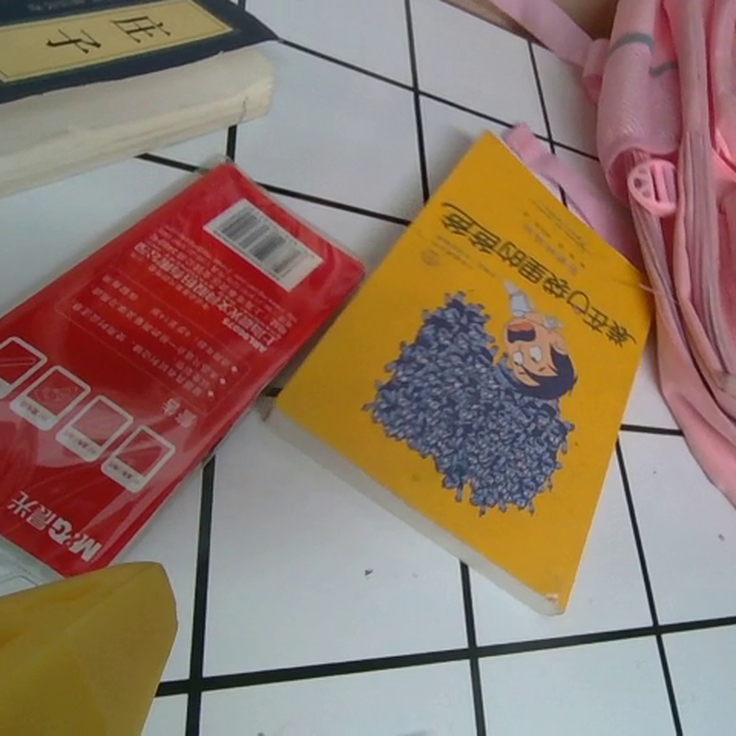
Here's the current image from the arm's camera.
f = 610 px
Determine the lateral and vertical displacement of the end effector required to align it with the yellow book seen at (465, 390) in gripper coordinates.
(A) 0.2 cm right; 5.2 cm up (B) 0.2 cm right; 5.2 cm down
B
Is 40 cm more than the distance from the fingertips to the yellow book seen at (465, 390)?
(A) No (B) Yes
B
